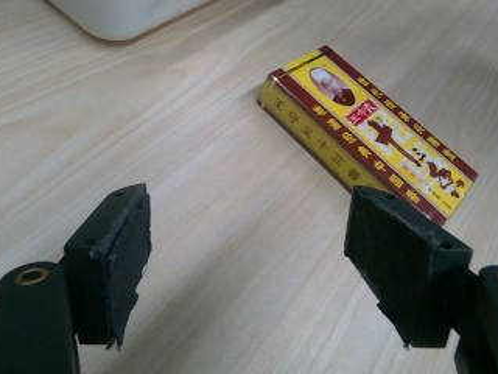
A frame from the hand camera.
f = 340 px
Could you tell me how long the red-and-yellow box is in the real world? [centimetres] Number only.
11.8

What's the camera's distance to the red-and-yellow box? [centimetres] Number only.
18.1

